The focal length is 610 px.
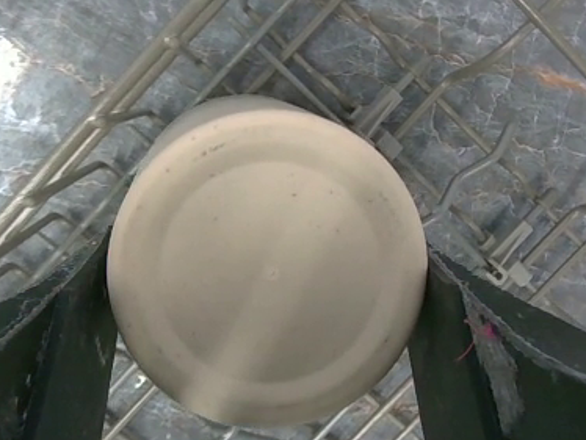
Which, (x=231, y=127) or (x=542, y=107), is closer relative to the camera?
(x=231, y=127)

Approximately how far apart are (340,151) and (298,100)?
148 mm

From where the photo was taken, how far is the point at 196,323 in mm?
120

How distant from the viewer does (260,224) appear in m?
0.117

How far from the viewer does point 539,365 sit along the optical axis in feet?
0.306

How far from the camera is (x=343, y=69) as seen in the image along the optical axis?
0.853ft

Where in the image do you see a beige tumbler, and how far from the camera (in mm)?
(267, 257), 119 mm

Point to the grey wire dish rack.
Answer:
[525, 7]

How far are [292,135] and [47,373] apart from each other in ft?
0.204

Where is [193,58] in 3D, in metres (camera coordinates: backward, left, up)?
(-0.246, 0.041, 0.067)

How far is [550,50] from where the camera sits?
0.881 feet

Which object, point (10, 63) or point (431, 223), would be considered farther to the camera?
point (431, 223)

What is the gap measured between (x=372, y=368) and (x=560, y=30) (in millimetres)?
208

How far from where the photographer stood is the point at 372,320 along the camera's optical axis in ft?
0.406

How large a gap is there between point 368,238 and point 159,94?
161mm

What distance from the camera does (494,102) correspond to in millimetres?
270

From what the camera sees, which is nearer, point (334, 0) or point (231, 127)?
point (231, 127)

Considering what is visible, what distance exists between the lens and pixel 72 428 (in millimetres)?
118

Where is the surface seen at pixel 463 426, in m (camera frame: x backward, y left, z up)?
(-0.115, -0.031, -0.037)
